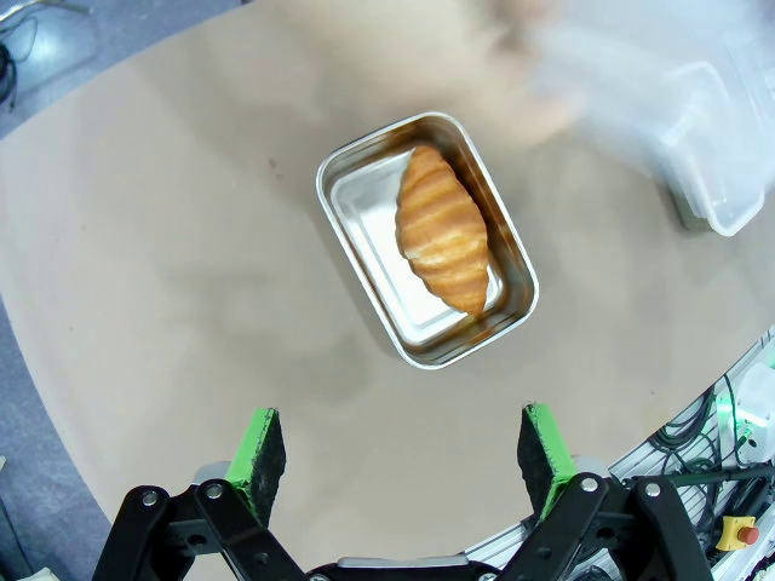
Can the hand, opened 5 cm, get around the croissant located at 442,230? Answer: no
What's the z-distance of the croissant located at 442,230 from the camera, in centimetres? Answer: roughly 33.9 cm
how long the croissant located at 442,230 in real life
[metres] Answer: roughly 0.117 m
